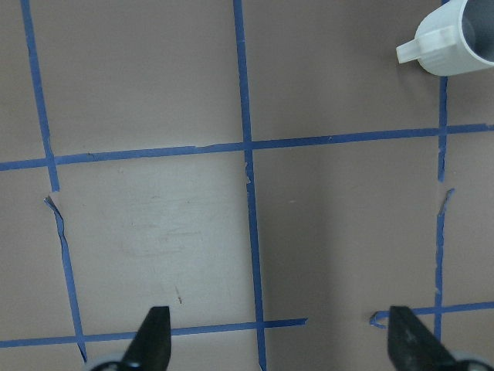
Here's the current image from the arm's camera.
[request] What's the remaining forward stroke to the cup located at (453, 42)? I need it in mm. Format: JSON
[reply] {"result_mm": 199}
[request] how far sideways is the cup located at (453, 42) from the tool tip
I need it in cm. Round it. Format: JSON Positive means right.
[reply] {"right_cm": 18}
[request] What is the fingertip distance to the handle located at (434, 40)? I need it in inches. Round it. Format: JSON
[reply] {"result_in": 12}
